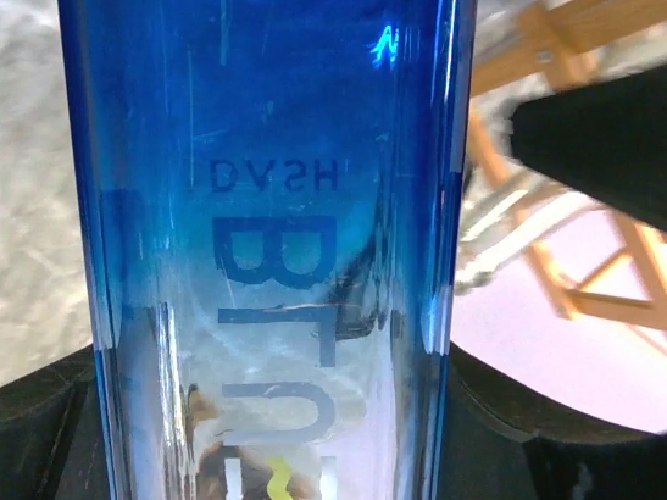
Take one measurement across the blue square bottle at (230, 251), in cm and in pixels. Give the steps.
True size ≈ 5.7 cm
Opposite edges: (85, 251), (454, 251)
Apparent size = 454 - 85 = 369 px
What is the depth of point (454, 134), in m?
0.078
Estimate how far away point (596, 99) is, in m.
0.120
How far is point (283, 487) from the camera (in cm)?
9.2
